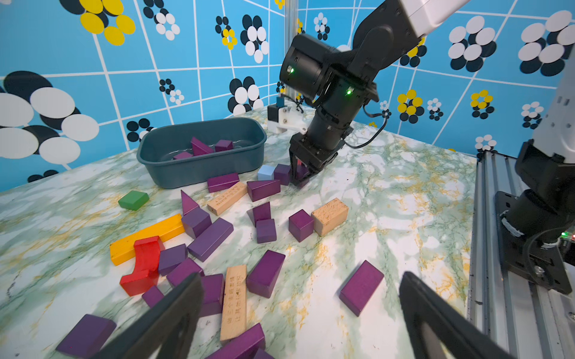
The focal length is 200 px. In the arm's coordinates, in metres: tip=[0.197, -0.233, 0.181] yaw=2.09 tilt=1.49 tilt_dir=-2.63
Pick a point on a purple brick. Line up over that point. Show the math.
Purple brick: pixel (356, 293)
Spot straight below the gripper: below the image
Gap right in the image ≈ 0.077 m
Gap up in the image ≈ 0.079 m
Image right, in the arm's axes = (cos(yaw), sin(yaw)) = (cos(2.09), sin(2.09)) = (-0.496, 0.868)
Image up, in the arm's axes = (-sin(yaw), cos(yaw)) = (-0.868, -0.496)
Move = gap right × image right + gap up × image up = 0.077 × (-0.496, 0.868) + 0.079 × (-0.868, -0.496) = (-0.107, 0.028) m
Goal = tip + move = (0.197, -0.233) + (-0.107, 0.028) = (0.090, -0.205) m
Length of the move = √((-0.107)² + 0.028²) = 0.111 m
Already lined up (within 0.02 m)? 0.111 ≥ 0.02, so no
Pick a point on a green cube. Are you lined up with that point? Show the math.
Green cube: pixel (132, 201)
Spot straight below the gripper: below the image
Gap right in the image ≈ -0.279 m
Gap up in the image ≈ 0.215 m
Image right, in the arm's axes = (cos(yaw), sin(yaw)) = (cos(2.09), sin(2.09)) = (-0.496, 0.868)
Image up, in the arm's axes = (-sin(yaw), cos(yaw)) = (-0.868, -0.496)
Move = gap right × image right + gap up × image up = -0.279 × (-0.496, 0.868) + 0.215 × (-0.868, -0.496) = (-0.048, -0.349) m
Goal = tip + move = (0.197, -0.233) + (-0.048, -0.349) = (0.149, -0.582) m
Length of the move = √((-0.048)² + (-0.349)²) = 0.352 m
Lined up (within 0.02 m)? 0.352 ≥ 0.02, so no
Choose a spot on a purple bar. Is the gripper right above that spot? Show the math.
Purple bar: pixel (262, 278)
Spot straight below the gripper: below the image
Gap right in the image ≈ -0.038 m
Gap up in the image ≈ 0.089 m
Image right, in the arm's axes = (cos(yaw), sin(yaw)) = (cos(2.09), sin(2.09)) = (-0.496, 0.868)
Image up, in the arm's axes = (-sin(yaw), cos(yaw)) = (-0.868, -0.496)
Move = gap right × image right + gap up × image up = -0.038 × (-0.496, 0.868) + 0.089 × (-0.868, -0.496) = (-0.058, -0.077) m
Goal = tip + move = (0.197, -0.233) + (-0.058, -0.077) = (0.139, -0.310) m
Length of the move = √((-0.058)² + (-0.077)²) = 0.096 m
Lined up (within 0.02 m)? 0.096 ≥ 0.02, so no
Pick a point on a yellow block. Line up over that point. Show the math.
Yellow block: pixel (166, 228)
Spot straight below the gripper: below the image
Gap right in the image ≈ -0.193 m
Gap up in the image ≈ 0.162 m
Image right, in the arm's axes = (cos(yaw), sin(yaw)) = (cos(2.09), sin(2.09)) = (-0.496, 0.868)
Image up, in the arm's axes = (-sin(yaw), cos(yaw)) = (-0.868, -0.496)
Move = gap right × image right + gap up × image up = -0.193 × (-0.496, 0.868) + 0.162 × (-0.868, -0.496) = (-0.045, -0.248) m
Goal = tip + move = (0.197, -0.233) + (-0.045, -0.248) = (0.152, -0.481) m
Length of the move = √((-0.045)² + (-0.248)²) = 0.252 m
Already lined up (within 0.02 m)? 0.252 ≥ 0.02, so no
